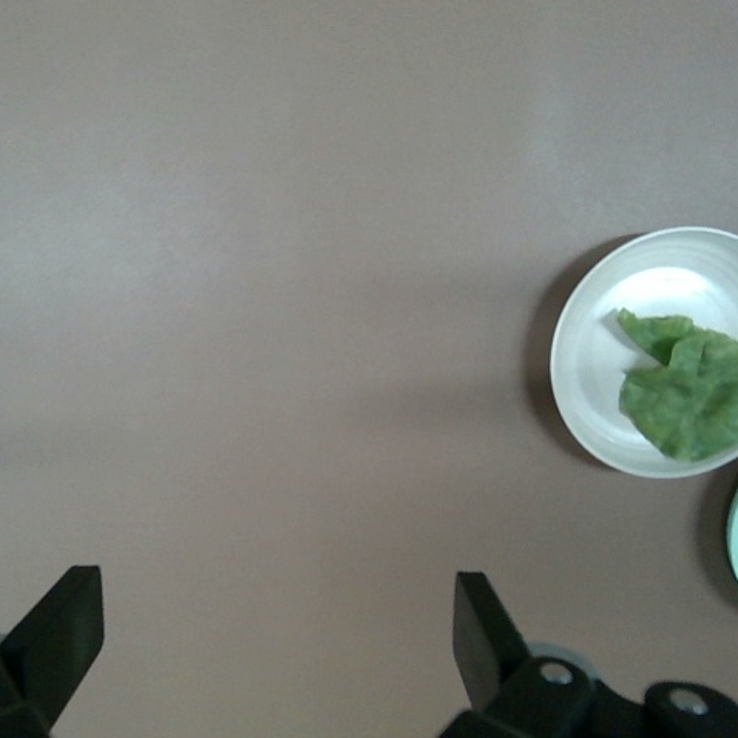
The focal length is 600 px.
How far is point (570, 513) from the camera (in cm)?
51.4
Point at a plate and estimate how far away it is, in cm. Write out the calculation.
Location: (707, 275)
Opposite edges: (677, 229), (677, 476)
Size in the image = 476 − 229 = 247 px
Actual size ≈ 19.8 cm
Depth = focal length × actual size / size in the image = 600 × 19.8 / 247 = 48.1 cm
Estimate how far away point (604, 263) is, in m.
0.452
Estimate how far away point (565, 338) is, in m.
0.473
